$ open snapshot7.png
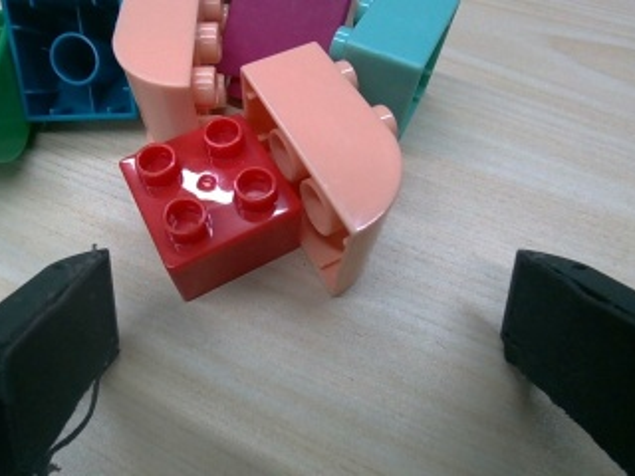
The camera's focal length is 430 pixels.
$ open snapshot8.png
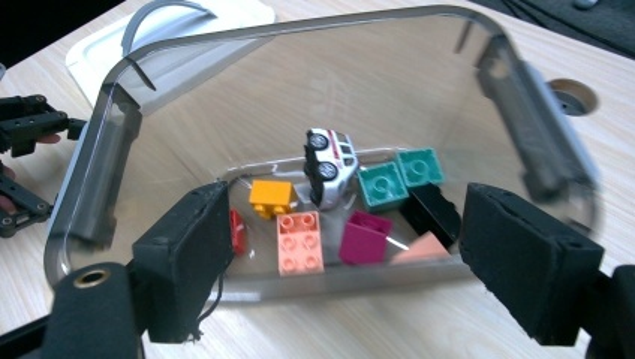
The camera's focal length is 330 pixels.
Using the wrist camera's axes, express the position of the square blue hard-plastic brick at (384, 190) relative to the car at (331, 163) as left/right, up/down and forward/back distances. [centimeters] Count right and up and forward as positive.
[4.2, -2.1, 0.7]

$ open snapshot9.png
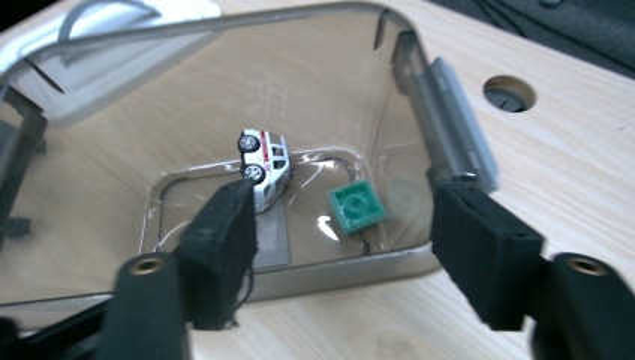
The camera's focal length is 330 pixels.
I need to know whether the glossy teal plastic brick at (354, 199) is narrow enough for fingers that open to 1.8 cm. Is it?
No.

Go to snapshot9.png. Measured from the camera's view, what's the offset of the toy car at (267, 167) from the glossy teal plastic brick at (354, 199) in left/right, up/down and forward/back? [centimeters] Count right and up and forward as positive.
[-6.6, 2.4, -0.4]

